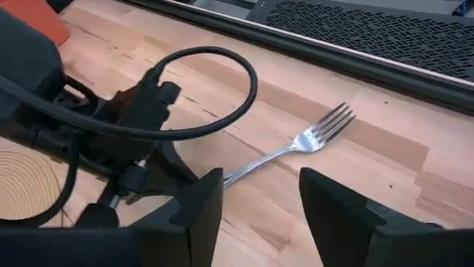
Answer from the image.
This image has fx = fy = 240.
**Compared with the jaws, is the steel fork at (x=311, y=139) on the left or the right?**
Right

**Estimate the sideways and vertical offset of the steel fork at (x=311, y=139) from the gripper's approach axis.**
Right: 72 mm, down: 44 mm

